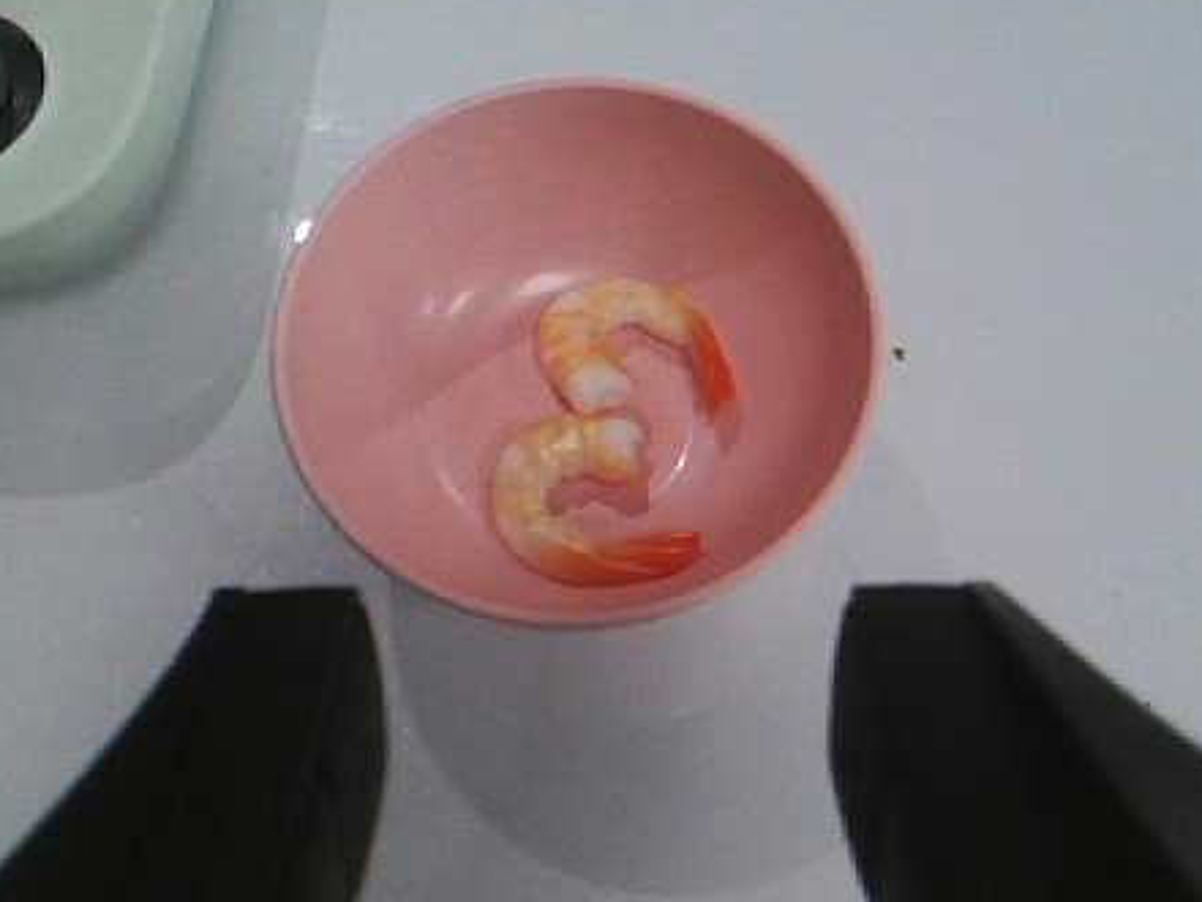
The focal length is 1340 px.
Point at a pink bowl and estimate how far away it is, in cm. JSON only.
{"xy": [532, 192], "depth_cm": 33.9}
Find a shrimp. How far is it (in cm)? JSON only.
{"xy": [568, 445], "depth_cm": 32.8}
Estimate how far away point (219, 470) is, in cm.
34.9
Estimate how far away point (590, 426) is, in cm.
33.0
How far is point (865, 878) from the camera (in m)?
0.105
